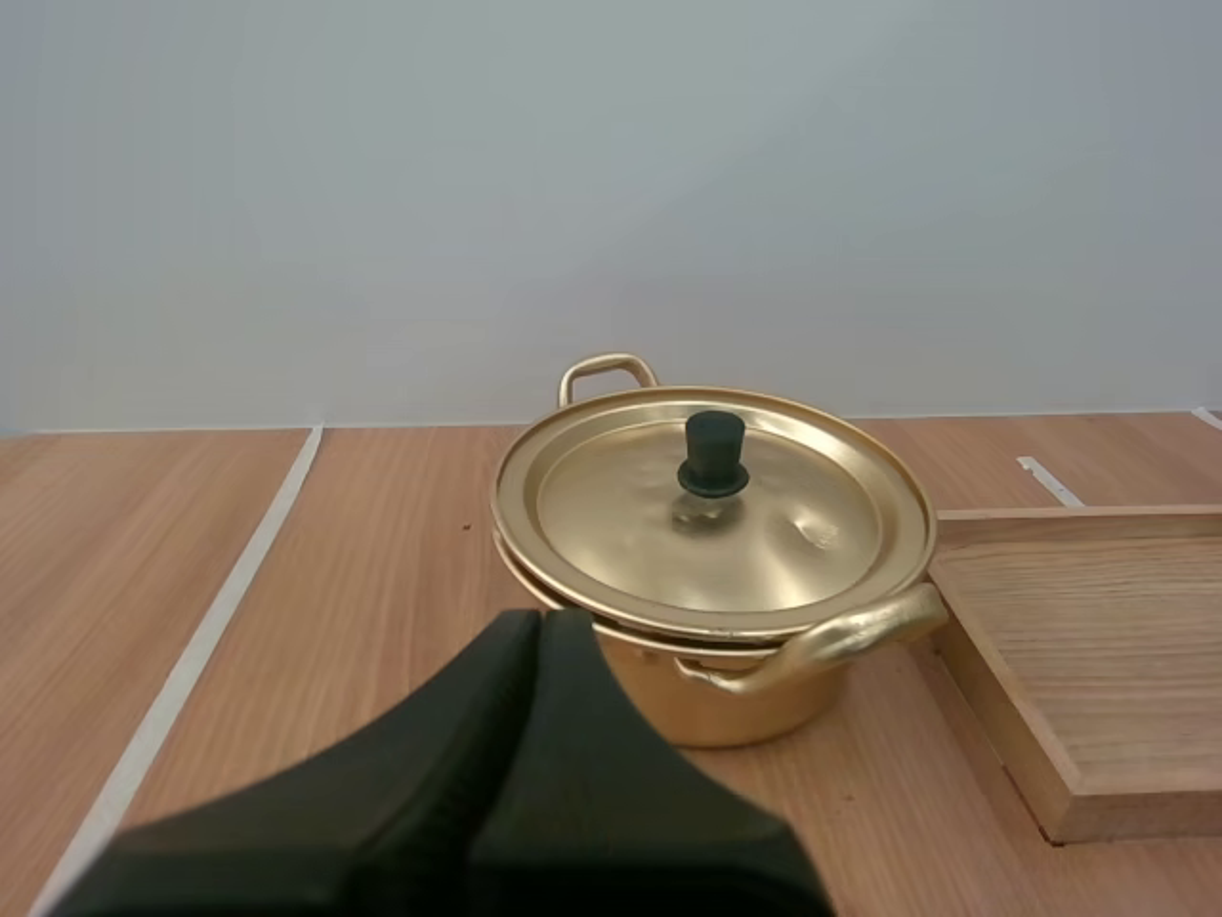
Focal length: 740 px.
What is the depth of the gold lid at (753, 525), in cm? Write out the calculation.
True span ≈ 16.4 cm
Opposite edges: (507, 457), (921, 572)
Apparent span = √((921 - 507)² + (572 - 457)²) = 430 px
Distance = focal length × true span / apparent span = 740 × 16.4 / 430 = 28.2 cm
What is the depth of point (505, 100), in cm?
39.5
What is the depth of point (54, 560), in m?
0.364
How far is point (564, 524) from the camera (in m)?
0.275
